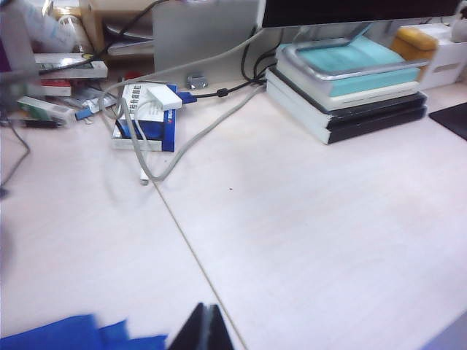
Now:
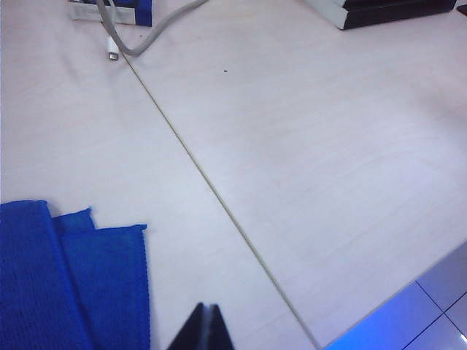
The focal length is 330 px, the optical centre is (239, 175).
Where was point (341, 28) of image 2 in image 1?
[326, 143]
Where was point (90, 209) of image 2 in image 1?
[125, 320]
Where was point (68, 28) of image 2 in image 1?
[110, 158]
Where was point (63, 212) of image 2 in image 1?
[105, 324]
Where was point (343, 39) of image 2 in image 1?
[328, 152]
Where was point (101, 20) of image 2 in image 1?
[134, 150]
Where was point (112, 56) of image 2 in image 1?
[143, 182]
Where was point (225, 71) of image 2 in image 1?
[231, 189]
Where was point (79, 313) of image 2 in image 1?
out of view
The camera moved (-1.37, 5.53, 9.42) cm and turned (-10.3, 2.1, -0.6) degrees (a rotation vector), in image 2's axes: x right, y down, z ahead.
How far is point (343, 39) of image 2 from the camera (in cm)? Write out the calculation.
Match in image 1: (328, 152)
Lens distortion: small
With the camera's turn undone = (328, 152) rotated by (10.3, -2.1, 0.6) degrees = (318, 92)
Shift in y = 92 − 39 = 53 px
Pixels from centre = 92 − 175 = -83 px
Depth = (focal length × move down − pixels from centre × move ahead) / shift = (330 × 5.53 − (-83) × 9.42) / 53 = (1824.9 − (-781.86)) / 53 = 2606.76 / 53 = 49.2 cm
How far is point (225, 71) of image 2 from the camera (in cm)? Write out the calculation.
Match in image 1: (231, 189)
Lens distortion: small
With the camera's turn undone = (231, 189) rotated by (10.3, -2.1, 0.6) degrees = (219, 129)
Shift in y = 129 − 71 = 58 px
Pixels from centre = 129 − 175 = -46 px
Depth = (focal length × move down − pixels from centre × move ahead) / shift = (330 × 5.53 − (-46) × 9.42) / 58 = (1824.9 − (-433.32)) / 58 = 2258.22 / 58 = 38.9 cm
